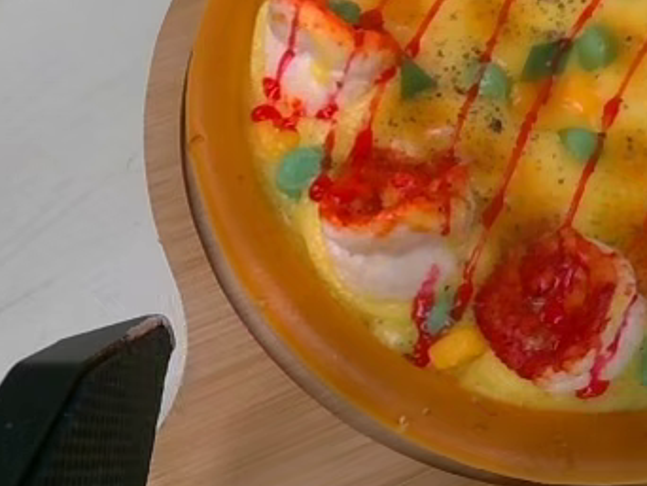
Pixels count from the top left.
**Question:** Tell me how far into the scene the spot at pixel (x=256, y=48) sits, measured from the camera.
A) 31.6 centimeters B) 16.7 centimeters
**Answer:** B

**Question:** What's the camera depth reading for the spot at pixel (x=492, y=469)?
A) 43.4 centimeters B) 76.7 centimeters C) 13.9 centimeters D) 24.5 centimeters
**Answer:** C

**Question:** What depth does the camera see the spot at pixel (x=262, y=218) at?
A) 15.5 centimeters B) 30.6 centimeters
**Answer:** A

**Question:** How much further away from here is the spot at pixel (x=174, y=267) than the spot at pixel (x=434, y=322)?
**Answer:** 2.8 centimeters

**Question:** Is distance camera to the spot at pixel (x=350, y=8) smaller than 12 centimeters?
A) Yes B) No
**Answer:** B

**Question:** How far back from the lens is the spot at pixel (x=627, y=322)?
A) 1.7 centimeters B) 13.9 centimeters C) 6.8 centimeters D) 3.4 centimeters
**Answer:** B

